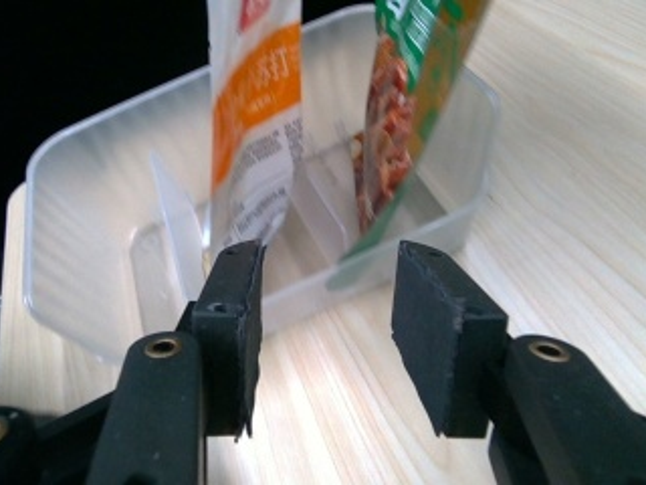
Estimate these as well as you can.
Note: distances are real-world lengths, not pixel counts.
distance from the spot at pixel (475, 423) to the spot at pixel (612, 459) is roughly 29 mm
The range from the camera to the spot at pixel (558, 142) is 307 mm.
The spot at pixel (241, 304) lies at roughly 73 mm from the camera.
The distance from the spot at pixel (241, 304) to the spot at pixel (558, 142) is 300 mm.
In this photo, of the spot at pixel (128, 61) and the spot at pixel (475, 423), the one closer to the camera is the spot at pixel (475, 423).
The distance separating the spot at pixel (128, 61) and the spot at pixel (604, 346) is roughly 874 mm.
